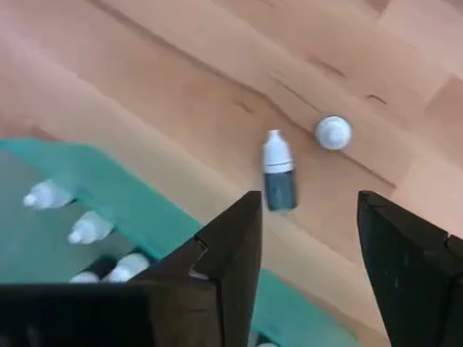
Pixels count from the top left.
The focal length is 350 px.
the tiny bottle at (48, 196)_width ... 1.4 cm
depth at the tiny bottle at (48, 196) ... 19.3 cm
